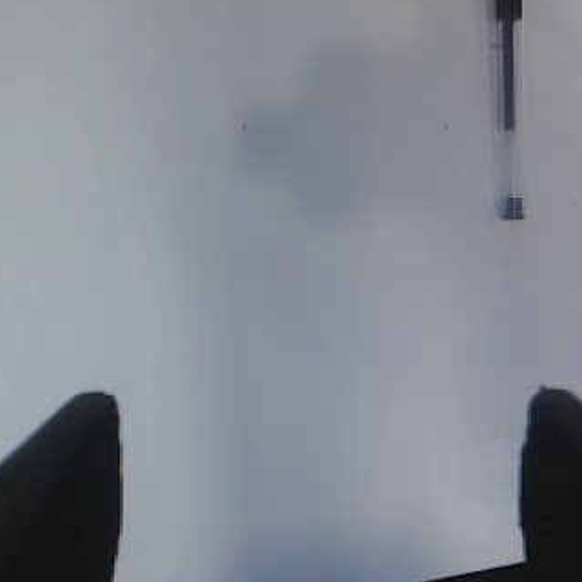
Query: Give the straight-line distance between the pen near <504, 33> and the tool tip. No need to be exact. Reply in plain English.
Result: The gap from the gripper tips to the pen near <504, 33> is around 29 centimetres.
